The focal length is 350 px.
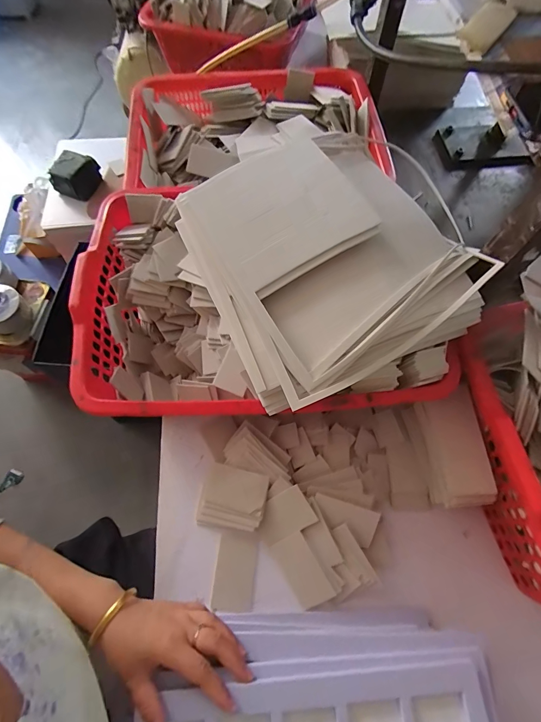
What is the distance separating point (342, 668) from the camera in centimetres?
37.0

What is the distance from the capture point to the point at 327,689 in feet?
1.173

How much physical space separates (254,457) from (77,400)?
24.3 cm

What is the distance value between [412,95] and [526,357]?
70.5 centimetres

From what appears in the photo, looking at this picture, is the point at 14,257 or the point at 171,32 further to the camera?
the point at 14,257

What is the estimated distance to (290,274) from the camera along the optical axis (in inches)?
14.78

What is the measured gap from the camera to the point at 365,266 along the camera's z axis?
381 mm

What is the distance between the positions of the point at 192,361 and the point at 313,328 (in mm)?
212

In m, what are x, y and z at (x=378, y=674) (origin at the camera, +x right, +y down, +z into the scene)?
(0.112, 0.325, 0.366)

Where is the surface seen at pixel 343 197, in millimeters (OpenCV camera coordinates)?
(85, -189, 408)

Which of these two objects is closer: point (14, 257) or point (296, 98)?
point (296, 98)

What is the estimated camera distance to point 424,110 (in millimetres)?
818

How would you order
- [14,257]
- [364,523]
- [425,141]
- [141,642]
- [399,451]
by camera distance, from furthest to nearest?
[14,257]
[425,141]
[399,451]
[364,523]
[141,642]

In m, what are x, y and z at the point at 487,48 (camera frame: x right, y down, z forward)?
(0.233, -0.335, 0.381)

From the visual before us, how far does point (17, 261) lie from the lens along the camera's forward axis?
4.522 feet

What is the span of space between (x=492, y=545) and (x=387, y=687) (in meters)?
0.245

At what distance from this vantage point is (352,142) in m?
0.487

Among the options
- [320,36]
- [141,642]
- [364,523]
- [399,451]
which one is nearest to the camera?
[141,642]

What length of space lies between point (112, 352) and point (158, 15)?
0.796 m

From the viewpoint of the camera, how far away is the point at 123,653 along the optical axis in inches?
13.72

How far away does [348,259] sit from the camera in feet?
1.246

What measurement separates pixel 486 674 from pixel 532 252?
44.6cm
